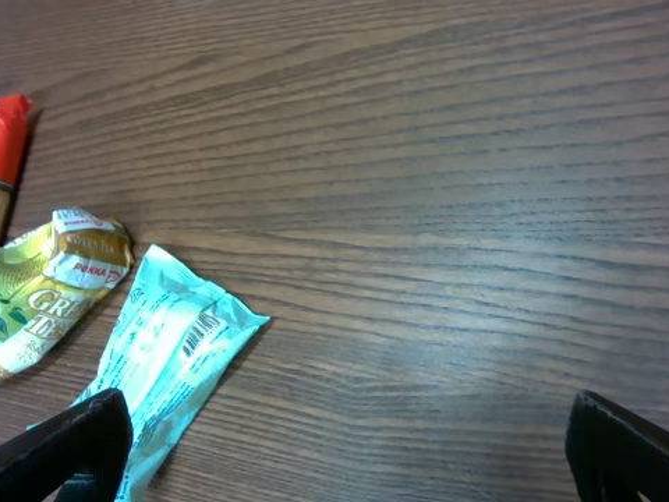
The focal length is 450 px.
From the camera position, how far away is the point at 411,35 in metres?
0.255

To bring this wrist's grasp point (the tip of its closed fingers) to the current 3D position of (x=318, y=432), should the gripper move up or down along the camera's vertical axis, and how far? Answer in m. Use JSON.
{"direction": "down", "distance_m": 0.056}

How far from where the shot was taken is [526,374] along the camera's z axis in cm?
20.1

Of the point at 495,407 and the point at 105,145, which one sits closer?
the point at 495,407

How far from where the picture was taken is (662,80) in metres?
0.207

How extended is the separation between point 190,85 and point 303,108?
87mm

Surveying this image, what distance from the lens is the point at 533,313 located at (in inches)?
8.06

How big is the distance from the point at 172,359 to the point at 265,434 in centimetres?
6.2

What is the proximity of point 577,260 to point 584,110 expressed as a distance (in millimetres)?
74

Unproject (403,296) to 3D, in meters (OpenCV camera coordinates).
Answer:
(0.035, 0.023, 0.226)

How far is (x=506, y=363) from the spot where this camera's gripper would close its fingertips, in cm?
13.4

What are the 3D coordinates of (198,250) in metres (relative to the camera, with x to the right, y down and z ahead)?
(-0.080, 0.000, 0.271)

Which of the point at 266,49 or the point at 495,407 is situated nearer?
the point at 495,407

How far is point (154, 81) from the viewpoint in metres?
0.312

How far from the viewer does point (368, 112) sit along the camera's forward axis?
25.3cm

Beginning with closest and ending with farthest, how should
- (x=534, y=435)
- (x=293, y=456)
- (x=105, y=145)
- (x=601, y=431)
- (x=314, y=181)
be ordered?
(x=601, y=431), (x=534, y=435), (x=293, y=456), (x=314, y=181), (x=105, y=145)

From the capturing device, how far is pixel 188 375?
231mm

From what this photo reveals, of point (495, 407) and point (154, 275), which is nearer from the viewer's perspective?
point (495, 407)

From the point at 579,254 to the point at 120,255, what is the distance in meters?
0.251

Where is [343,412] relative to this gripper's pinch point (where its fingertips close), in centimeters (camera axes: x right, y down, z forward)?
(0.2, 4.5, 12.9)

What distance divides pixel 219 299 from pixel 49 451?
18.0 cm

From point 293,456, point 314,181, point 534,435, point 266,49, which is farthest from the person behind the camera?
point 266,49

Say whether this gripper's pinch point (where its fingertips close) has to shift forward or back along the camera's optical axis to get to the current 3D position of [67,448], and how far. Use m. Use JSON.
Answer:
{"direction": "back", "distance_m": 0.019}

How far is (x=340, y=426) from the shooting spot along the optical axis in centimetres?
22.3

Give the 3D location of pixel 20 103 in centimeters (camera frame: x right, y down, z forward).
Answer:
(-22.5, -10.5, 32.6)

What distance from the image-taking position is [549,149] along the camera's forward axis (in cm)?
21.7
